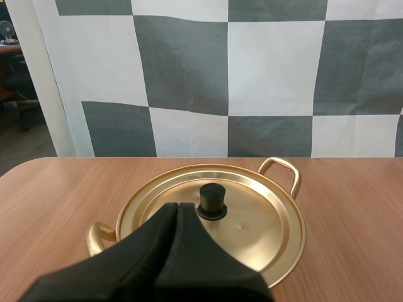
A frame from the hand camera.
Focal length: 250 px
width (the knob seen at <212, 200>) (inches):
0.8
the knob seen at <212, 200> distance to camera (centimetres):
22.0
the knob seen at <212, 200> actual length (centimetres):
3.4
